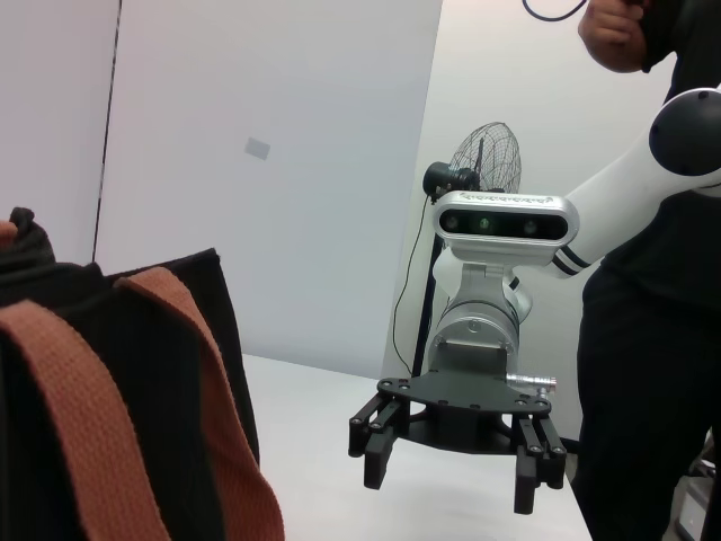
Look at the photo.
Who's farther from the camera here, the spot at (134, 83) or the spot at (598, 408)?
The spot at (598, 408)
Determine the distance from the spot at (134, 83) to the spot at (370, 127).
29.6 centimeters
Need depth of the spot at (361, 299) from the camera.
88.8 centimeters
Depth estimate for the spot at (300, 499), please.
51.7 centimeters
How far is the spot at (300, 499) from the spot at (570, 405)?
235.6 centimeters
